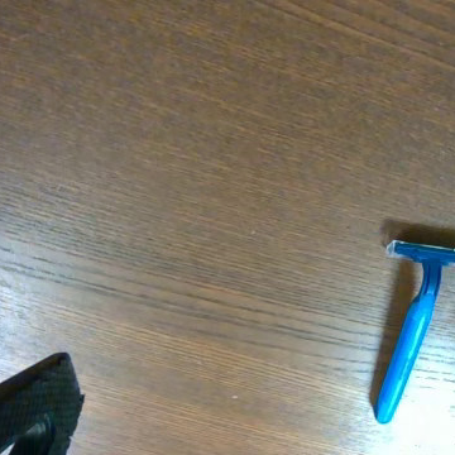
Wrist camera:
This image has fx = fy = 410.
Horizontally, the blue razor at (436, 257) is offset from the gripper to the right.
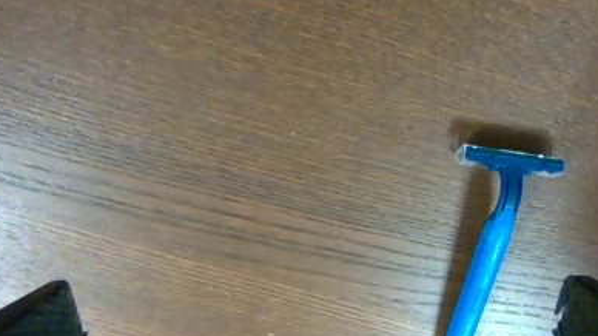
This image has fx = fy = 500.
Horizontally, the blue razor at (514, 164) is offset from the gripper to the right.
